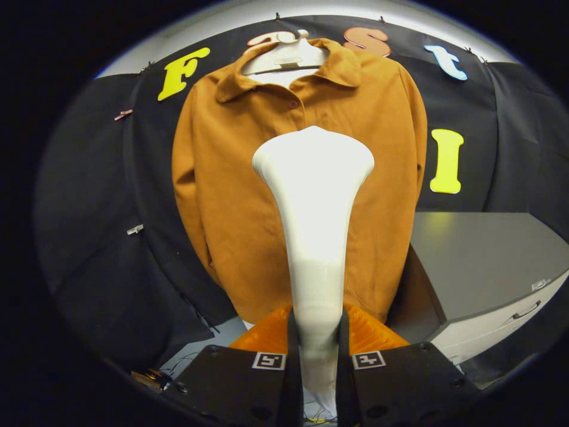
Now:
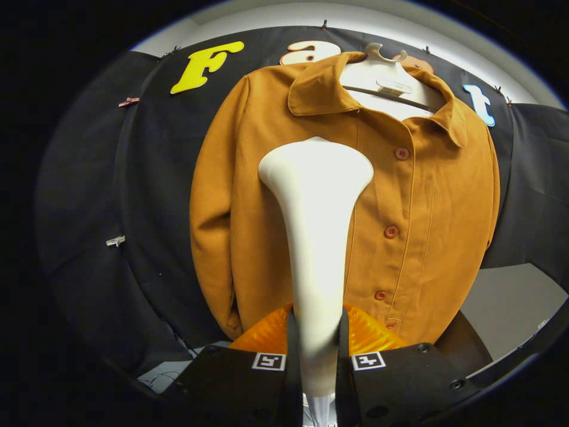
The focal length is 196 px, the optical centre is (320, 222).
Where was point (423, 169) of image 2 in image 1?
[316, 111]
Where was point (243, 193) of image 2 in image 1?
[200, 156]
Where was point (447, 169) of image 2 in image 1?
[343, 105]
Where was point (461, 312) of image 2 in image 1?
[414, 243]
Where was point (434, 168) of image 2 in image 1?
[329, 107]
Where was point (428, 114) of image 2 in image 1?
[315, 71]
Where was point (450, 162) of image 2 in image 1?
[346, 100]
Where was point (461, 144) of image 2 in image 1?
[353, 84]
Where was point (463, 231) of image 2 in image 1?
[379, 155]
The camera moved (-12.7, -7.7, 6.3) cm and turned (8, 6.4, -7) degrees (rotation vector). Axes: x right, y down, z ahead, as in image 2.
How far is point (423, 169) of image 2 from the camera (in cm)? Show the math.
Match in image 1: (316, 111)
Lens distortion: too large to triangulate
Estimated depth ≈ 19.1 cm
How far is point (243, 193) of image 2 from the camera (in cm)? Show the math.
Match in image 1: (200, 156)
Lens distortion: too large to triangulate
Estimated depth ≈ 18.2 cm
